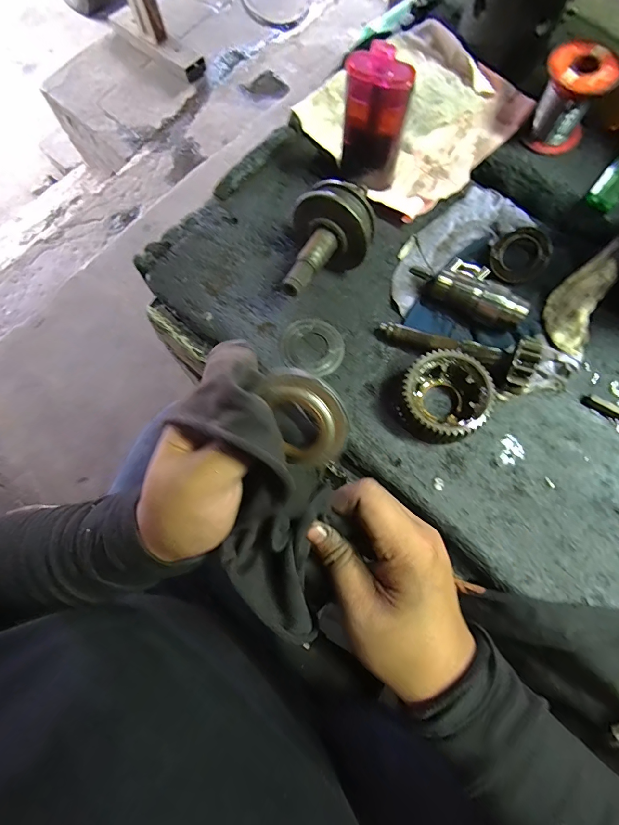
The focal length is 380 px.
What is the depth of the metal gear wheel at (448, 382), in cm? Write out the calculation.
Endpoints: (400, 397), (495, 397)
Physical span: about 6.9 cm
Apparent span = 495 - 400 = 95 px
Distance from the camera = focal length * physical span / apparent span = 380 * 6.9 / 95 = 27.6 cm
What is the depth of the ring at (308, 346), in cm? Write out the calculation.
Endpoints: (279, 348), (345, 348)
Physical span: about 5.3 cm
Apparent span = 345 - 279 = 66 px
Distance from the camera = focal length * physical span / apparent span = 380 * 5.3 / 66 = 30.5 cm
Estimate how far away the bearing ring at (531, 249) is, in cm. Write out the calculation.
Endpoints: (488, 255), (551, 255)
Physical span: about 4.8 cm
Apparent span = 551 - 488 = 63 px
Distance from the camera = focal length * physical span / apparent span = 380 * 4.8 / 63 = 29.0 cm
